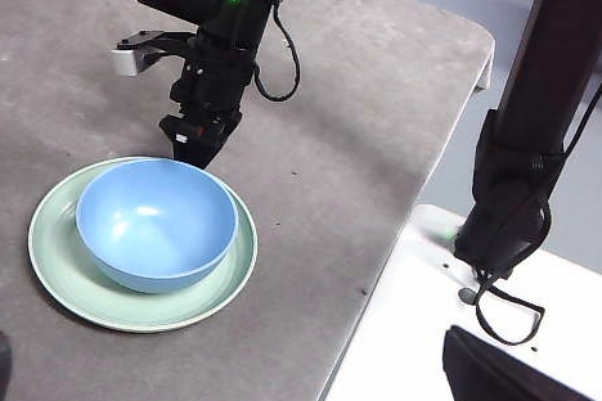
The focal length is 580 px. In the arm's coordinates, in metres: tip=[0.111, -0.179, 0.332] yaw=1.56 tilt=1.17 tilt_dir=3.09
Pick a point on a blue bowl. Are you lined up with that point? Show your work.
Blue bowl: at (157, 224)
Where the gripper would land if it went straight down: below the image
Offset right in the image ≈ -0.042 m
Offset up in the image ≈ 0.323 m
Image right, in the arm's axes = (cos(yaw), sin(yaw)) = (cos(1.56), sin(1.56)) = (0.011, 1.000)
Image up, in the arm's axes = (-sin(yaw), cos(yaw)) = (-1.000, 0.011)
Move = offset right × image right + offset up × image up = -0.042 × (0.011, 1.000) + 0.323 × (-1.000, 0.011) = (-0.323, -0.038) m
Target = tip + move = (0.111, -0.179) + (-0.323, -0.038) = (-0.212, -0.217) m
Distance to move = √((-0.323)² + (-0.038)²) = 0.325 m
Lined up (within 0.02 m)? 0.325 ≥ 0.02, so no
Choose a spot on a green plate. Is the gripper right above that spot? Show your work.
Green plate: at (62, 269)
Where the gripper would land if it went straight down: below the image
Offset right in the image ≈ -0.118 m
Offset up in the image ≈ 0.257 m
Image right, in the arm's axes = (cos(yaw), sin(yaw)) = (cos(1.56), sin(1.56)) = (0.011, 1.000)
Image up, in the arm's axes = (-sin(yaw), cos(yaw)) = (-1.000, 0.011)
Move = offset right × image right + offset up × image up = -0.118 × (0.011, 1.000) + 0.257 × (-1.000, 0.011) = (-0.258, -0.115) m
Target = tip + move = (0.111, -0.179) + (-0.258, -0.115) = (-0.147, -0.294) m
Distance to move = √((-0.258)² + (-0.115)²) = 0.282 m
Lined up (within 0.02 m)? 0.282 ≥ 0.02, so no
